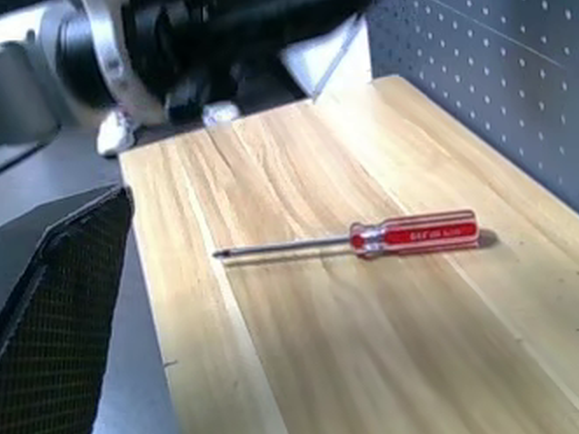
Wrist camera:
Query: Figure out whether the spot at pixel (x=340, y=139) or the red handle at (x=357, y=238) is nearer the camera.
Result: The red handle at (x=357, y=238).
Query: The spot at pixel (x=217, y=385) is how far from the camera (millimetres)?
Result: 398mm.
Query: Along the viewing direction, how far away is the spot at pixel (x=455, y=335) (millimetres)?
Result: 401mm.
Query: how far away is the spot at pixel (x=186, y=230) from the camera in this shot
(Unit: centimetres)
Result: 53.9cm.
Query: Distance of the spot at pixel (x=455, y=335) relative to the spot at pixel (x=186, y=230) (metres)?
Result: 0.230m.
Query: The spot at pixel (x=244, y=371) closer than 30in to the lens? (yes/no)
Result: Yes.
